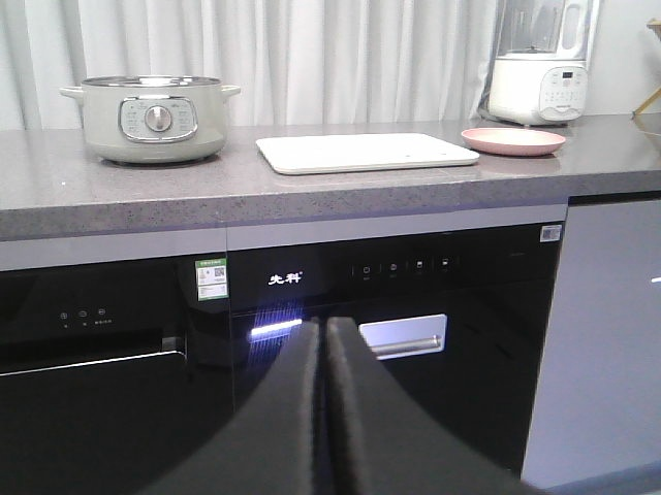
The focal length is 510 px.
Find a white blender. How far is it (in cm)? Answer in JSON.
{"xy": [544, 36], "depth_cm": 135.8}
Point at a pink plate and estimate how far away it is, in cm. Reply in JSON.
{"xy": [506, 144], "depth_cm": 94.9}
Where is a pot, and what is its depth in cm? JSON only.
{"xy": [140, 119], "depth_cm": 81.1}
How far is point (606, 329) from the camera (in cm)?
100.5
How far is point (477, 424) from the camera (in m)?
1.009
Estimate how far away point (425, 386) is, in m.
0.943
